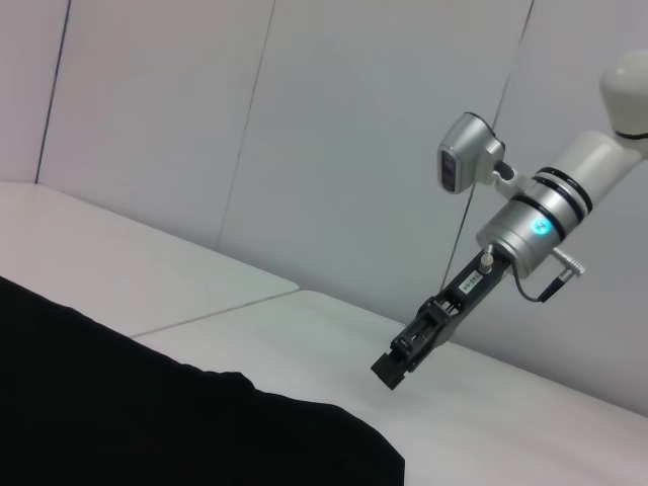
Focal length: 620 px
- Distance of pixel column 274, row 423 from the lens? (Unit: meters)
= 0.466
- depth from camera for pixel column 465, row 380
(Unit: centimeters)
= 70.7
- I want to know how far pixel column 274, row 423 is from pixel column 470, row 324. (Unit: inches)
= 18.0
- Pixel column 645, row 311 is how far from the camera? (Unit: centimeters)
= 77.1
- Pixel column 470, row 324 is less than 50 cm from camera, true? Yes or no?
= no
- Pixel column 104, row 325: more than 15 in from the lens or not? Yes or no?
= yes
